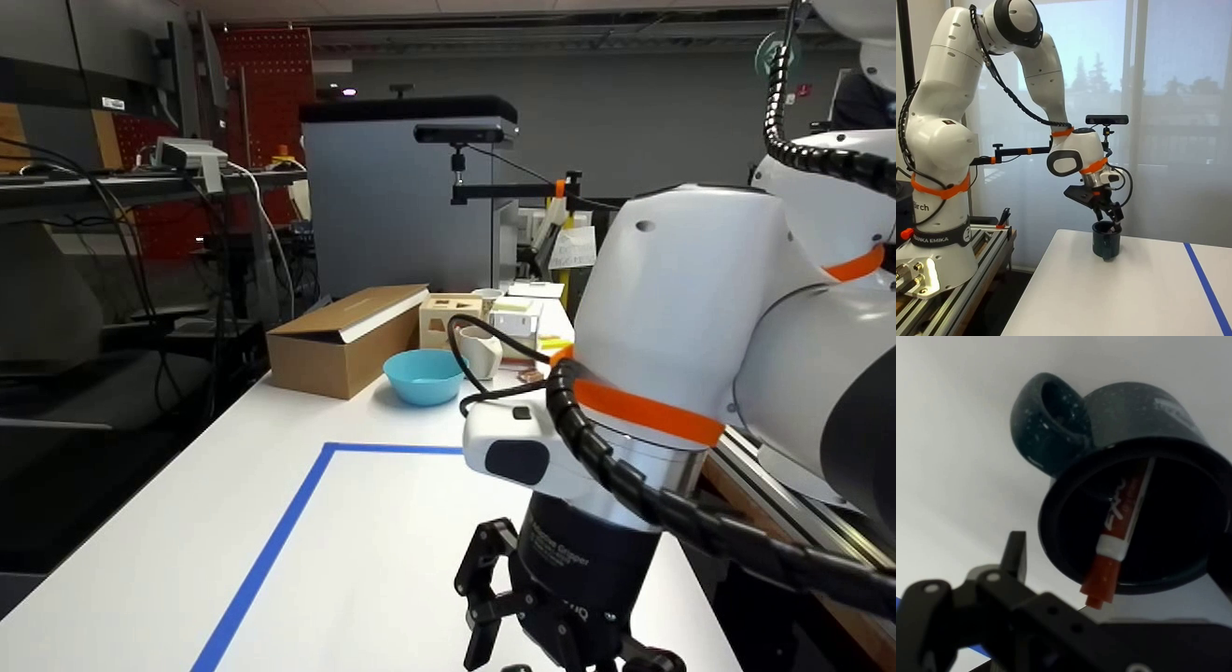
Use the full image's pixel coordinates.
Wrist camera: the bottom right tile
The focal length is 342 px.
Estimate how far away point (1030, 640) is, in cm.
9.4
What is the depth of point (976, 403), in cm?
23.6
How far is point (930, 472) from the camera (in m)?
0.273
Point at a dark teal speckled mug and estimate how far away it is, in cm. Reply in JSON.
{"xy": [1138, 416], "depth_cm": 17.4}
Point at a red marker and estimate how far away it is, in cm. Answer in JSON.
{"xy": [1119, 527], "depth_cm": 19.6}
